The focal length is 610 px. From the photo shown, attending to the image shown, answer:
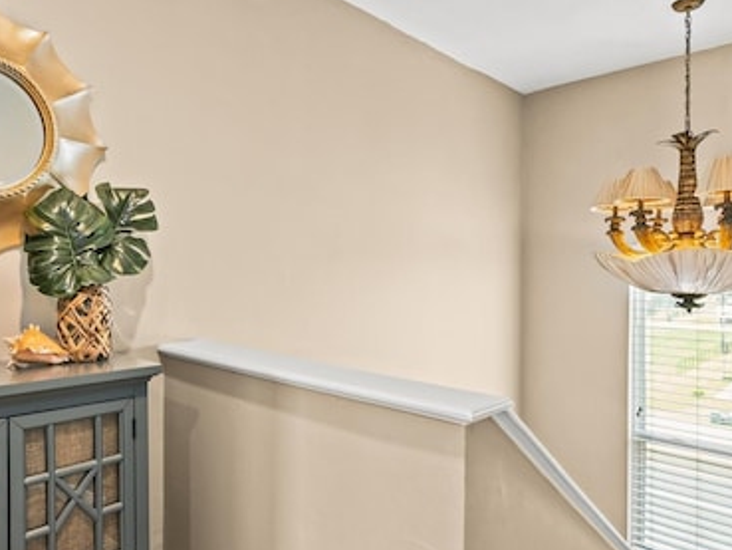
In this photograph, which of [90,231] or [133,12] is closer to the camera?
[90,231]

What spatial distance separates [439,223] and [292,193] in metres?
1.20

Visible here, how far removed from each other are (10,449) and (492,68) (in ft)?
11.1

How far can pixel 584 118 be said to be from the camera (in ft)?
13.2

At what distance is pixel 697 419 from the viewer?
3.77m

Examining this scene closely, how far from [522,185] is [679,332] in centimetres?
126

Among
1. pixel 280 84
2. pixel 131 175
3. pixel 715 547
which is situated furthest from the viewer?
pixel 715 547

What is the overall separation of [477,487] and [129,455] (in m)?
0.81

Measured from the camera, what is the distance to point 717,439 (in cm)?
374

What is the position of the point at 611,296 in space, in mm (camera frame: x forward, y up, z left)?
(3949, -126, -1435)

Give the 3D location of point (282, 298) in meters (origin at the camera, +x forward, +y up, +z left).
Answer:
(2.49, -0.10, 0.36)

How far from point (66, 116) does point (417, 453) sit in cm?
138

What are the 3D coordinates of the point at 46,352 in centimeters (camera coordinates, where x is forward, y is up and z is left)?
(141, -19, 80)

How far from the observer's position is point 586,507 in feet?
5.08

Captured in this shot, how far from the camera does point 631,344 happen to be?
3.91 meters

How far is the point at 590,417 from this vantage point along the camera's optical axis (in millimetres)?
4074

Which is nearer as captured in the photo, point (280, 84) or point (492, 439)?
point (492, 439)

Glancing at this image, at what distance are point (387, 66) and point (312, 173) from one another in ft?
2.68

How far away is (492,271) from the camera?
4.02 meters

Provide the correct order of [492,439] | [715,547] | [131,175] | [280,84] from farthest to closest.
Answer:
1. [715,547]
2. [280,84]
3. [131,175]
4. [492,439]

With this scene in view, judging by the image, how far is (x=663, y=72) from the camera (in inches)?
147

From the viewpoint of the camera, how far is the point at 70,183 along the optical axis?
171 centimetres

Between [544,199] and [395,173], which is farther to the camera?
[544,199]
